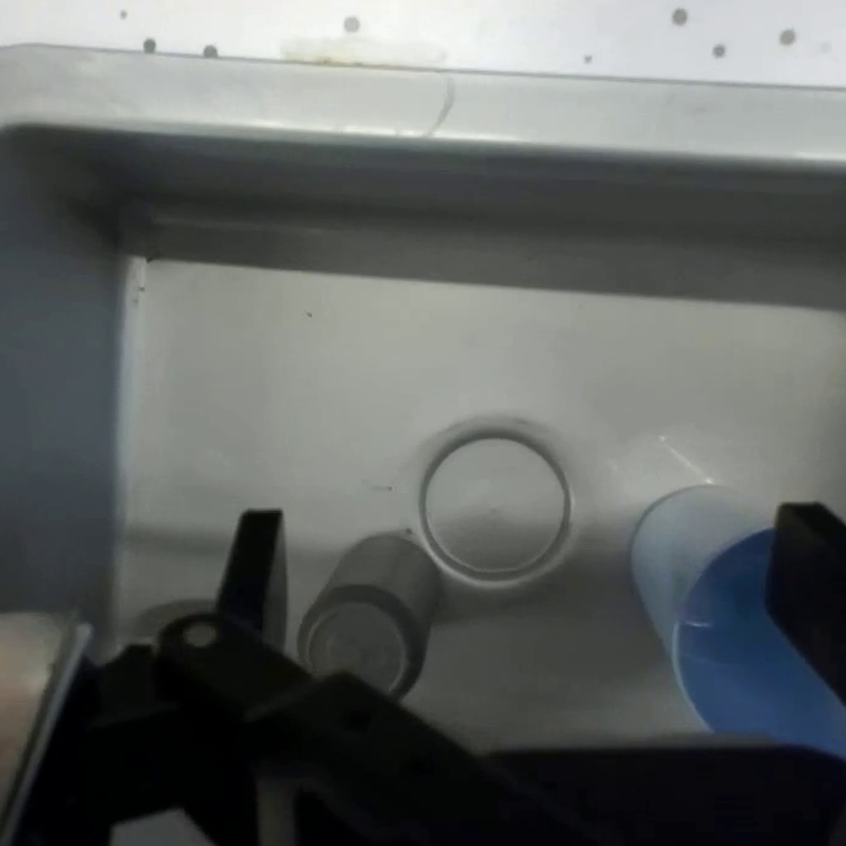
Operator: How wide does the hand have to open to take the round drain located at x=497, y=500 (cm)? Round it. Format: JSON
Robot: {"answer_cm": 4}
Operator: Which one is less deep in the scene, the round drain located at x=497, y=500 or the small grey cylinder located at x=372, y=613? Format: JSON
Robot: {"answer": "small grey cylinder"}
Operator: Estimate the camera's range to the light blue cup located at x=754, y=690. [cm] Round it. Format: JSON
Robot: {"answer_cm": 18}
